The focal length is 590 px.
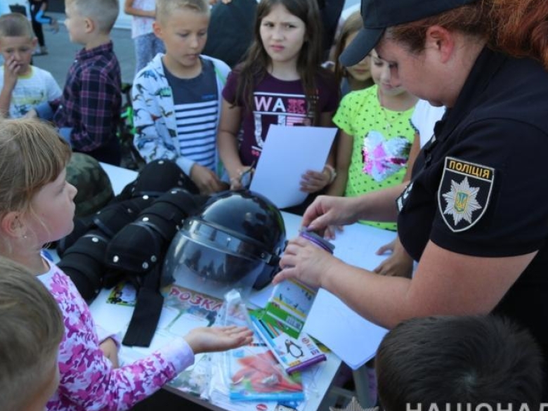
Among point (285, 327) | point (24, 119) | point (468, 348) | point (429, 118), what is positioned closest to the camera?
point (468, 348)

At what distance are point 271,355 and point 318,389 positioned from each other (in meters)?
0.17

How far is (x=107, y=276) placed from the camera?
1.99 m

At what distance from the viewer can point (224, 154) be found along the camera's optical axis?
3.08 m

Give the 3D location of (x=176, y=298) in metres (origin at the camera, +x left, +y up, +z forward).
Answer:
(0.33, -0.31, 1.96)

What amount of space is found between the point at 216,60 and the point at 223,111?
0.38 m

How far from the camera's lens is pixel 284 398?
1581 mm

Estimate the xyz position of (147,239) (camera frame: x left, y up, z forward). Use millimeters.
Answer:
(429, -116, 1971)

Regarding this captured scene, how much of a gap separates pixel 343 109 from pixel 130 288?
54.6 inches

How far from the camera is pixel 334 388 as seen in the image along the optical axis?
207 centimetres

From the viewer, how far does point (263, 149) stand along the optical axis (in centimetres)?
245

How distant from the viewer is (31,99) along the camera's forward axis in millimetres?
3839

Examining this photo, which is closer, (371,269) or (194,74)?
(371,269)

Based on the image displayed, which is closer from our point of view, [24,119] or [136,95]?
[24,119]

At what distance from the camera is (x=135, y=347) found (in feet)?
5.78

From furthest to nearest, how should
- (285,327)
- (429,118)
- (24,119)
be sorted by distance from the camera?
(429,118)
(285,327)
(24,119)

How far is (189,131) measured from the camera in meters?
3.08

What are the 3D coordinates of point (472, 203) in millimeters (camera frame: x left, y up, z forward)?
(-363, 4, 1099)

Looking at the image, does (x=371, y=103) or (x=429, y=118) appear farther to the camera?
(x=371, y=103)

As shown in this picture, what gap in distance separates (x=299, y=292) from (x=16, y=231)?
82cm

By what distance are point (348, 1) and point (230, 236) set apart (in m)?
6.46

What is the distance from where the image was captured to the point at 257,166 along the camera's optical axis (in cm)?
253

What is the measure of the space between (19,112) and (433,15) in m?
3.25
